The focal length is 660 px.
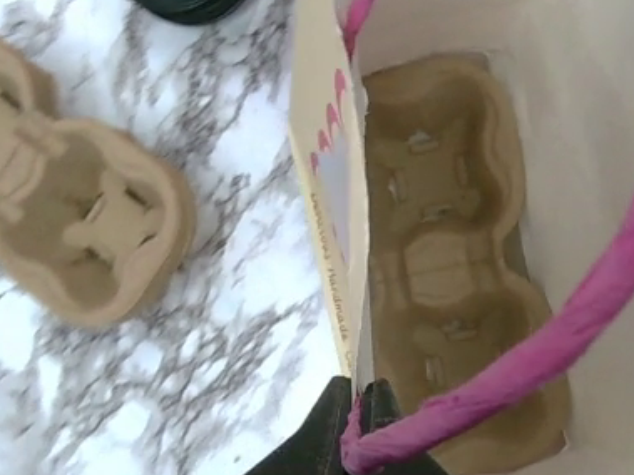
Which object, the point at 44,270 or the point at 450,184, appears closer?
the point at 450,184

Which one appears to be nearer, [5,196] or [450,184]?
[450,184]

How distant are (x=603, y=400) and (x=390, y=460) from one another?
0.24 m

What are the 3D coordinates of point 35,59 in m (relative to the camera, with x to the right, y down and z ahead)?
(-0.188, -0.119, 0.479)

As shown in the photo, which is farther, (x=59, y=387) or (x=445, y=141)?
(x=59, y=387)

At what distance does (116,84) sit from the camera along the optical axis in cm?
46.3

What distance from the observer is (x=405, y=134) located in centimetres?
37.0

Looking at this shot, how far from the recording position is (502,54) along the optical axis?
1.113 ft

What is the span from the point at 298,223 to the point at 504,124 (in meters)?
0.15

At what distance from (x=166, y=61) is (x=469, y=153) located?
0.22 metres

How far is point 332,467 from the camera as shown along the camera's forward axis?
90 millimetres

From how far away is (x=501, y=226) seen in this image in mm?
340

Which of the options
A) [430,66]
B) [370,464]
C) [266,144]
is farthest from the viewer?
[266,144]

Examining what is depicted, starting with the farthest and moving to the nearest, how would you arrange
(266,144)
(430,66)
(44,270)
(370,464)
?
1. (266,144)
2. (44,270)
3. (430,66)
4. (370,464)

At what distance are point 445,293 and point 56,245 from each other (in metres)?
0.24

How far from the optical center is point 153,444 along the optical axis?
0.43m

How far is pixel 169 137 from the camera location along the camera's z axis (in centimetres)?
45.1

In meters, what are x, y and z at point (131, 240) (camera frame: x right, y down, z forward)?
(-0.115, 0.003, 0.426)

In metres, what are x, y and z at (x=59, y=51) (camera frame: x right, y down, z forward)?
(-0.171, -0.123, 0.475)

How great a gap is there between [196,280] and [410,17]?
0.707 feet

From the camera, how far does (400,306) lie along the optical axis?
13.73 inches

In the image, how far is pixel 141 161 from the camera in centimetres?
38.4

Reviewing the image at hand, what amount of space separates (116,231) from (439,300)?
21.1 centimetres
